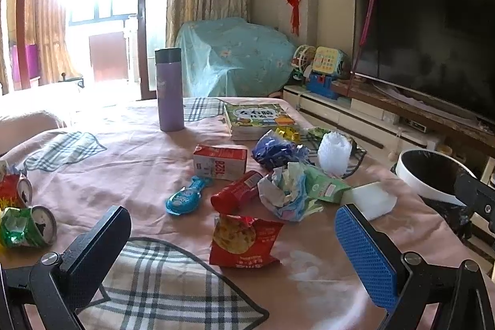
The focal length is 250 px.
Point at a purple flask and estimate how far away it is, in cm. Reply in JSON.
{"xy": [168, 59], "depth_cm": 52.9}
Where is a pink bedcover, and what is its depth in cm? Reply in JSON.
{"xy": [322, 320], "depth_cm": 17.3}
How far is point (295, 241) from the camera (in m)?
0.277
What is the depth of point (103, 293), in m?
0.190
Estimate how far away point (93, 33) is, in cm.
308.2
